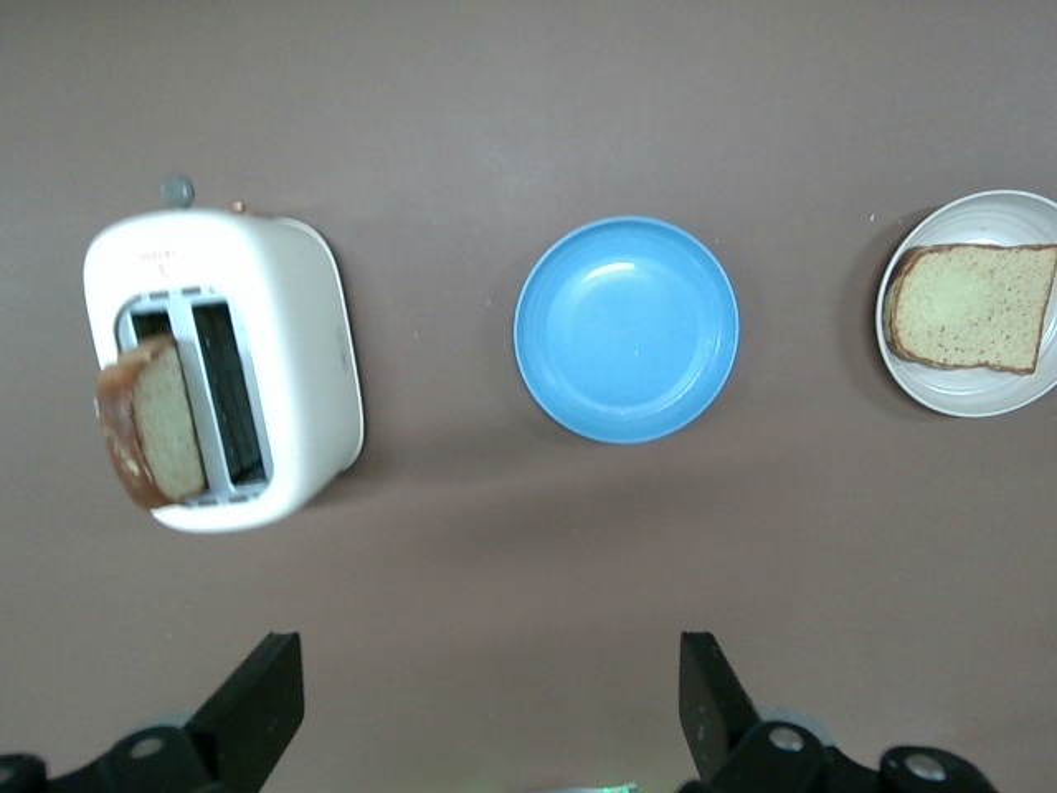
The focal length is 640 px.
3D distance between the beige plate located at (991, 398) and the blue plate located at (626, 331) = 344 millimeters.
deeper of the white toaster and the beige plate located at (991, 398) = The beige plate.
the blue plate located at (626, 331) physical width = 199 millimeters.
